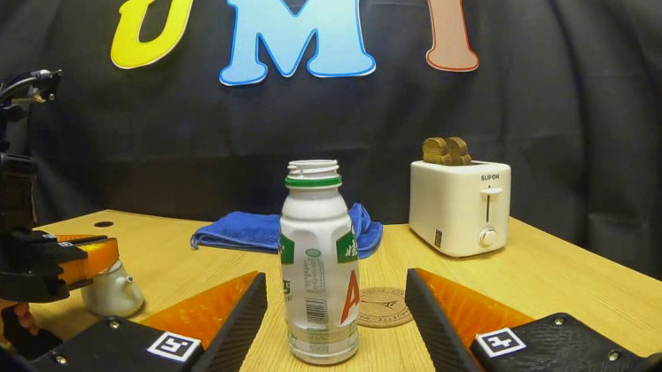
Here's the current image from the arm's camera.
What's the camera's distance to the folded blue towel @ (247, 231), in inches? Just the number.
19.7

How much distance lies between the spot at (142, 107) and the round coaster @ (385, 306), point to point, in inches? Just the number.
29.0

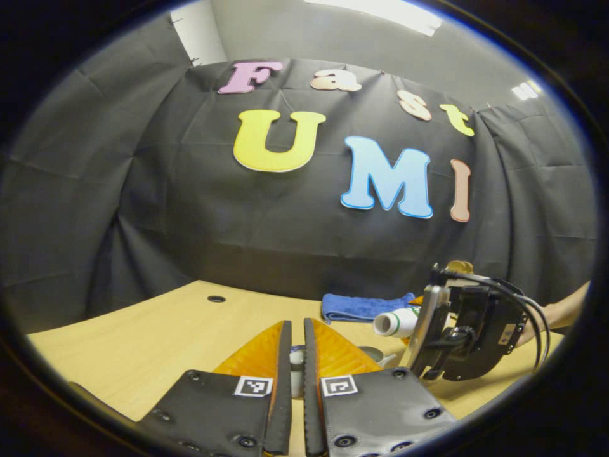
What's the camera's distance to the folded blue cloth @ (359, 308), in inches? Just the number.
22.0

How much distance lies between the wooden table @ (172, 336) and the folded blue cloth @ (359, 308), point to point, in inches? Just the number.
20.1

